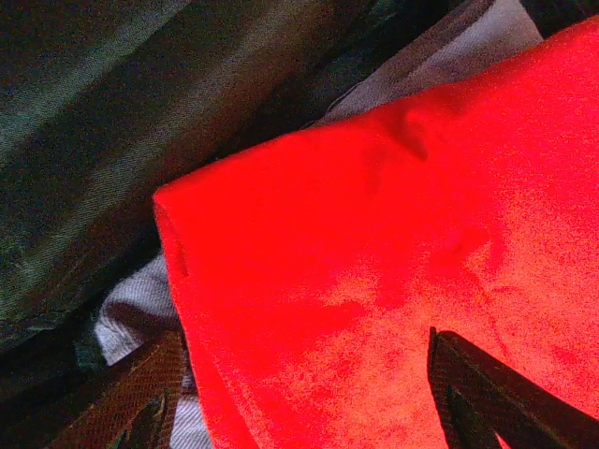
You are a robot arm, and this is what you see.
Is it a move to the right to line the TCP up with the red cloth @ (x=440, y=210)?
yes
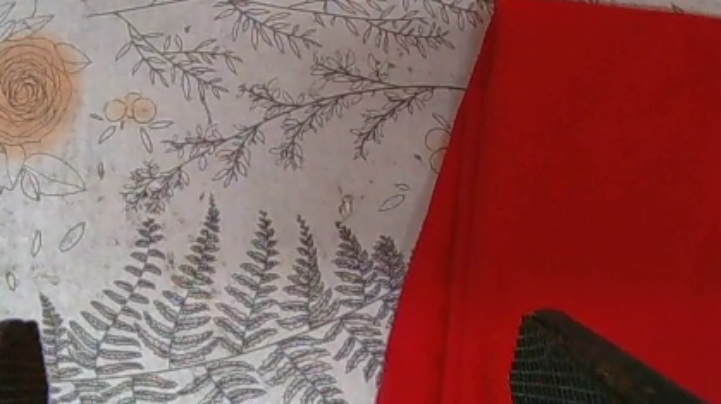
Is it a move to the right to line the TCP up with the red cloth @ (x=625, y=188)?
yes
